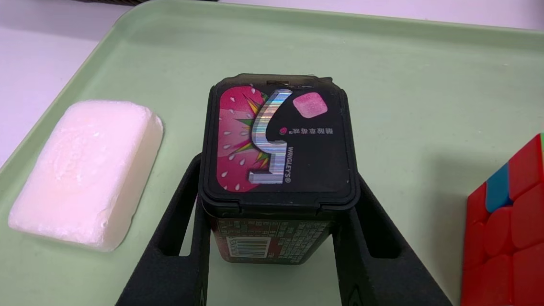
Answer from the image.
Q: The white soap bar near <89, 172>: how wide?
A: 6.3 centimeters
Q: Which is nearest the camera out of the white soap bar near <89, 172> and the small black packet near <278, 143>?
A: the small black packet
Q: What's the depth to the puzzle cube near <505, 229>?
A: 10.8 centimeters
